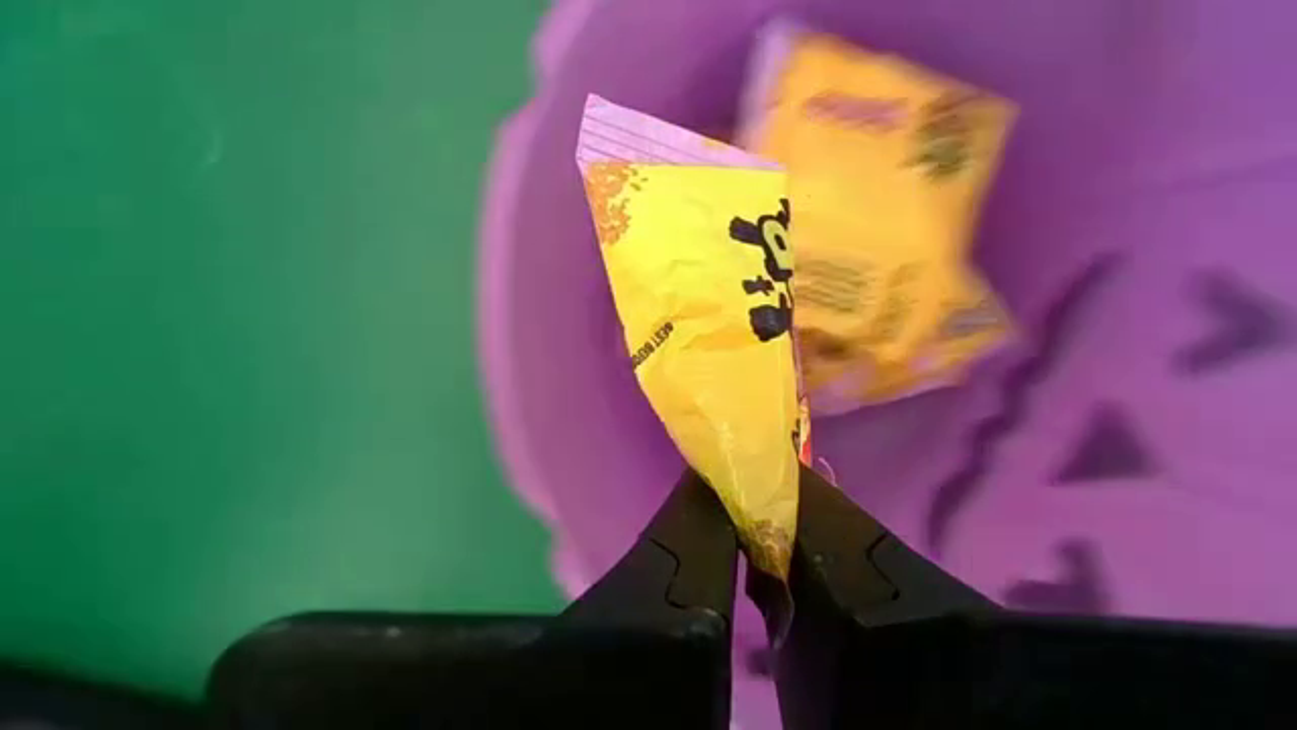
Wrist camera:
I'm curious how long the yellow candy packet at (685, 195) is. Tell me briefly.

I'd put the yellow candy packet at (685, 195) at 63 millimetres.

I'm about to grab the yellow candy packet at (685, 195). How wide is it? Tell me briefly.

Around 22 millimetres, I'd say.

Guess how far the yellow candy packet at (685, 195) is from the lens. Tell me briefly.

The camera is 88 millimetres from the yellow candy packet at (685, 195).

